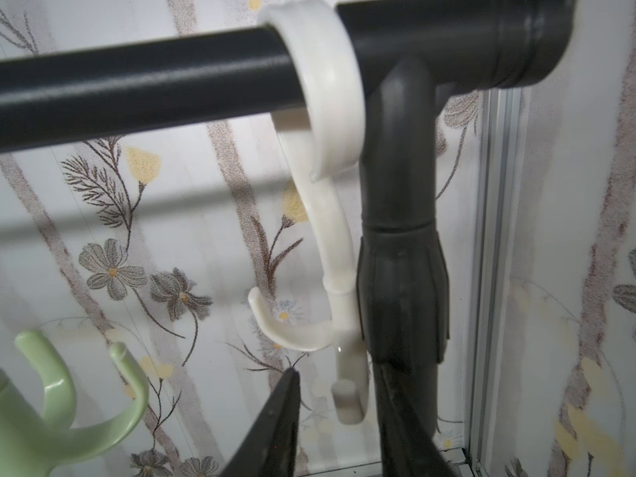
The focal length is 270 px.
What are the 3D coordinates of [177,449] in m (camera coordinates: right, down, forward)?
(-0.298, 0.420, 0.602)

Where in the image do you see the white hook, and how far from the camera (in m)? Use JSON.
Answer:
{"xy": [326, 231], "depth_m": 0.092}

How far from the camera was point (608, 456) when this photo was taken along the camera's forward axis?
0.28 m

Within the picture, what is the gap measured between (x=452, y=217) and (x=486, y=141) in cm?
11.2

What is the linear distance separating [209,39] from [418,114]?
58mm

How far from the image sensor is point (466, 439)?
0.57 metres

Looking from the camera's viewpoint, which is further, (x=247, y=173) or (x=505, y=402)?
(x=505, y=402)

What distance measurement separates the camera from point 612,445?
0.27 meters

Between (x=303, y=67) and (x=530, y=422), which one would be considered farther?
(x=530, y=422)

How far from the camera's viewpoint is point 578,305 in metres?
0.28

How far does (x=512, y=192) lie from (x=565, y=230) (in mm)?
83

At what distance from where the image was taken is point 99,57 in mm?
70

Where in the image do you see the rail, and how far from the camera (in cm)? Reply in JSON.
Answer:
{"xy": [111, 94], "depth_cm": 7.0}

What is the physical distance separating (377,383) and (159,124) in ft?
0.34

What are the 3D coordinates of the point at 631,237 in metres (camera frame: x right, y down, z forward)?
(0.280, -0.001, 0.222)

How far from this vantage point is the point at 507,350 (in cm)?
43.1

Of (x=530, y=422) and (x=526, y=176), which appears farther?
(x=530, y=422)

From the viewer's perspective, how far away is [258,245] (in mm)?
445

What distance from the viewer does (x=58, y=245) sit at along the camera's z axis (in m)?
0.44
